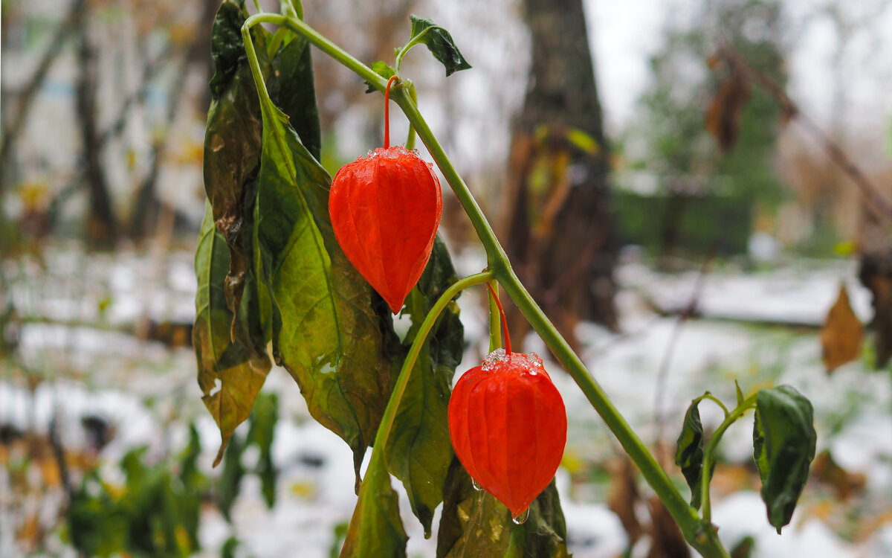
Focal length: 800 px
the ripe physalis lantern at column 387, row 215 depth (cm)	25
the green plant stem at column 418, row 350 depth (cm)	25
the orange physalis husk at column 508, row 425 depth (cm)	25
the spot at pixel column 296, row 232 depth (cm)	28
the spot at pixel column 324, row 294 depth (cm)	27
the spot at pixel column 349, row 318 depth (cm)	27
